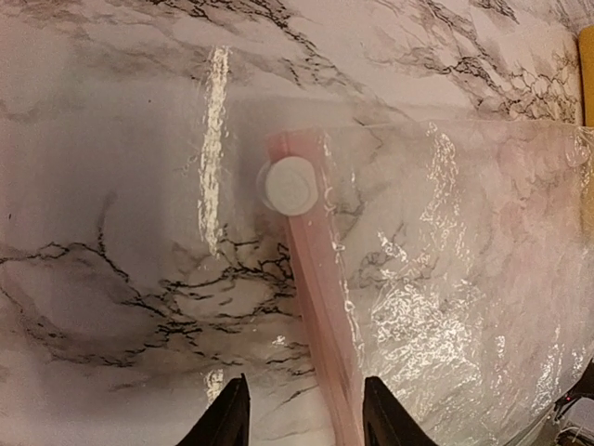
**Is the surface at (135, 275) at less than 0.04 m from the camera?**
No.

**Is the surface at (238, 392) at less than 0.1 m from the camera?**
Yes.

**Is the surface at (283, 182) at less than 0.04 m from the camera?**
No.

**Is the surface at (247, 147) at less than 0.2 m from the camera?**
Yes.

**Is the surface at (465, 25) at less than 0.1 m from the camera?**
No.

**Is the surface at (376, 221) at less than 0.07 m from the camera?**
No.

